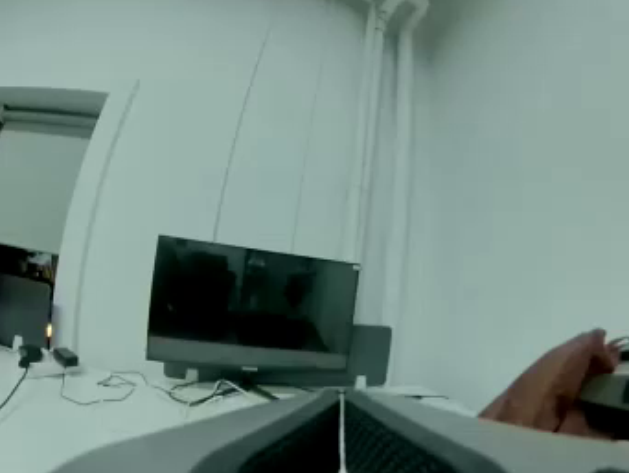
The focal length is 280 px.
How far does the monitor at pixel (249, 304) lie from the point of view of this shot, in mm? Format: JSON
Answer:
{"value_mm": 777}
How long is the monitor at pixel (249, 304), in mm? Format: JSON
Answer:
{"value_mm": 613}
